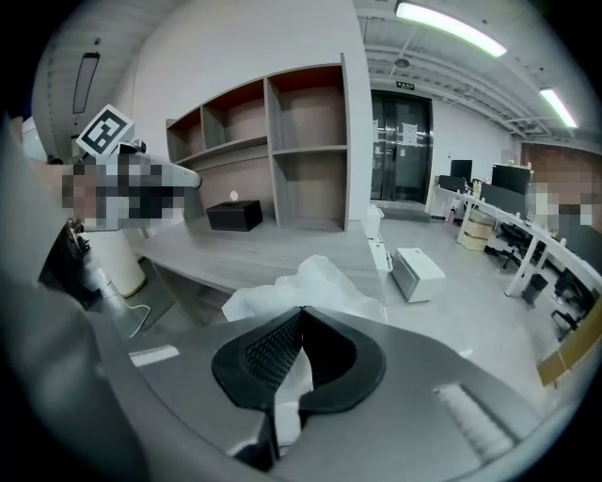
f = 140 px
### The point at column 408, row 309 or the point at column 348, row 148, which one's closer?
That's the point at column 348, row 148.

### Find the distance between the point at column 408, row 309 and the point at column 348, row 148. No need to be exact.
Best guess: 1180 millimeters.

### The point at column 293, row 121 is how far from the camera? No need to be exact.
462 millimeters, roughly.

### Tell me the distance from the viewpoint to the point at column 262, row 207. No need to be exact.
The camera is 663 millimeters from the point at column 262, row 207.

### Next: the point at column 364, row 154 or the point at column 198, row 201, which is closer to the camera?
The point at column 364, row 154 is nearer.

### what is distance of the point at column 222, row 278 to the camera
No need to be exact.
Depth: 281 millimeters.

